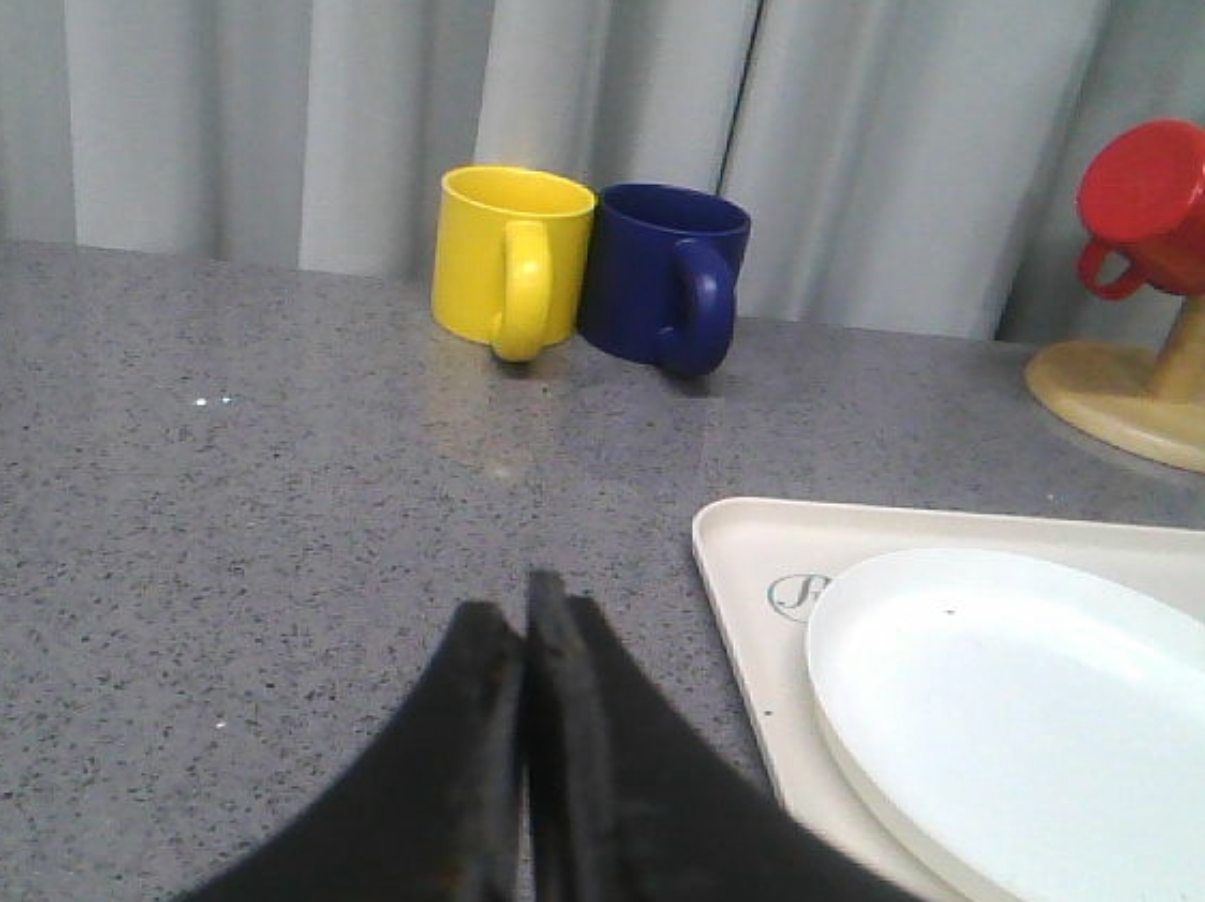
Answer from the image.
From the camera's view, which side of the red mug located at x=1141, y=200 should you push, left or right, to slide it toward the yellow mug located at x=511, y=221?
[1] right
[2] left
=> 1
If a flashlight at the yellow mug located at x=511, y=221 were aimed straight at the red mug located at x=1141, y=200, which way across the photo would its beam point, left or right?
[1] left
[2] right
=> 2
